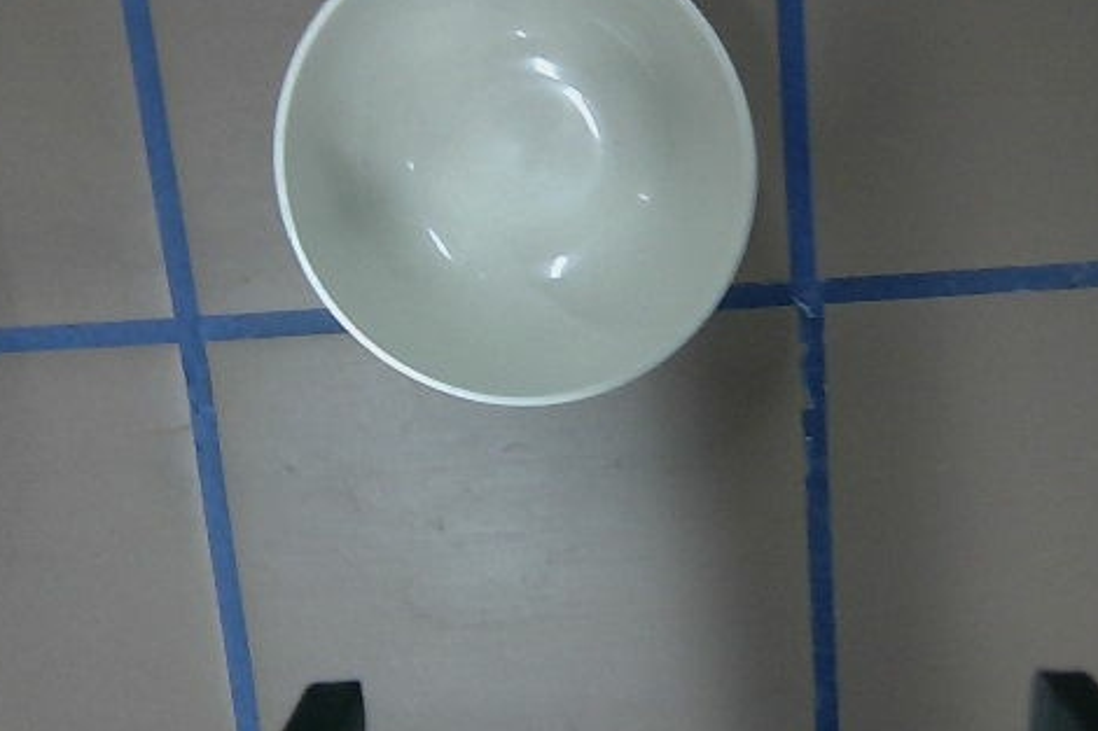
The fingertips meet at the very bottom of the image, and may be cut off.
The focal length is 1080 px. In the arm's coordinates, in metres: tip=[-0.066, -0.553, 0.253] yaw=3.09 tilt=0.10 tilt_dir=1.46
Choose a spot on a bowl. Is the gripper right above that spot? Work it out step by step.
Bowl: at (515, 148)
Where the gripper would land: (647, 359)
Offset right in the image ≈ -0.049 m
Offset up in the image ≈ 0.068 m
Image right, in the arm's axes = (cos(yaw), sin(yaw)) = (cos(3.09), sin(3.09)) = (-0.999, 0.052)
Image up, in the arm's axes = (-sin(yaw), cos(yaw)) = (-0.052, -0.999)
Move = offset right * image right + offset up * image up = -0.049 * (-0.999, 0.052) + 0.068 * (-0.052, -0.999) = (0.045, -0.070) m
Target = tip + move = (-0.066, -0.553) + (0.045, -0.070) = (-0.021, -0.623) m
Distance to move = sqrt(0.045^2 + (-0.070)^2) = 0.083 m
Lined up (within 0.02 m)? 0.083 >= 0.02, so no
